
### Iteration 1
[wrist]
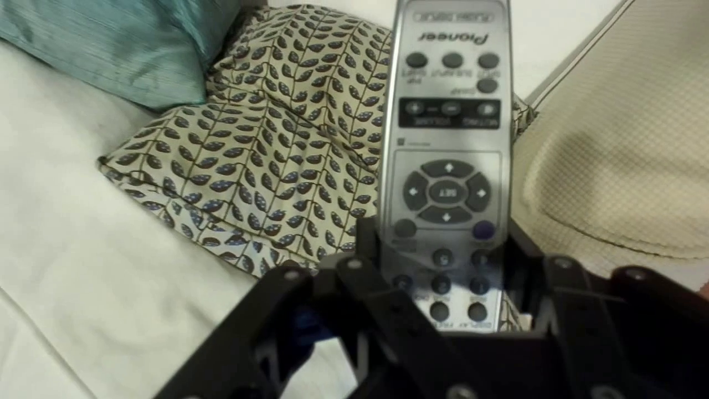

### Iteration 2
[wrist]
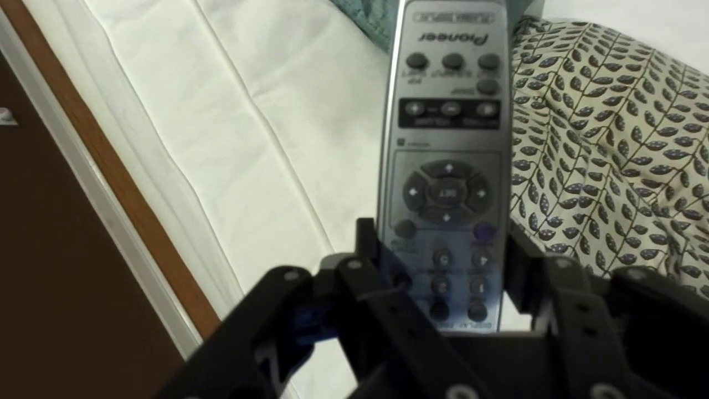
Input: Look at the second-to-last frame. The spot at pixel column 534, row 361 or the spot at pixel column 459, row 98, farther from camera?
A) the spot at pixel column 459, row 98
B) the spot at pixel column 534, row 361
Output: A
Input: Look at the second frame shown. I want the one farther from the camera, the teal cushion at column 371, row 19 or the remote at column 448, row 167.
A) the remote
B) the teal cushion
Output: B
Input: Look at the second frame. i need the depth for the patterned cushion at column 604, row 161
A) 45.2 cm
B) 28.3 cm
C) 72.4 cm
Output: A
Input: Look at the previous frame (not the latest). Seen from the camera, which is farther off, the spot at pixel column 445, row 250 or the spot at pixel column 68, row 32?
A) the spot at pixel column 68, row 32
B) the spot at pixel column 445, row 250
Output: A
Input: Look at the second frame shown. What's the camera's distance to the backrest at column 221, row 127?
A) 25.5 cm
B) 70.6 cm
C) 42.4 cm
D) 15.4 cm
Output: C
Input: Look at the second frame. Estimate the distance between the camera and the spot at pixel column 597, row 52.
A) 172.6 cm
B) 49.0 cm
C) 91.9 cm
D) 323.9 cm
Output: B
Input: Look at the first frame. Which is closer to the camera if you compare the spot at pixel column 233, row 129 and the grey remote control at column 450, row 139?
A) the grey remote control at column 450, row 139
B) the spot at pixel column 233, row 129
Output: A
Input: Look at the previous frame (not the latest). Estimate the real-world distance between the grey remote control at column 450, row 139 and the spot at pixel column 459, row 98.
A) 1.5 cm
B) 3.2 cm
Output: A
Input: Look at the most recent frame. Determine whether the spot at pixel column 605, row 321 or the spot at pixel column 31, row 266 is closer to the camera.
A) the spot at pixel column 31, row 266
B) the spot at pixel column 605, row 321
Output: B
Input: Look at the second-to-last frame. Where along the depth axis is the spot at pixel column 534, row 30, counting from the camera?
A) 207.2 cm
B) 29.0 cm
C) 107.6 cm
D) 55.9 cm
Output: D
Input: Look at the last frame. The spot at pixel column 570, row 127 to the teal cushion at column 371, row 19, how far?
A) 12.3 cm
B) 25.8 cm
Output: B
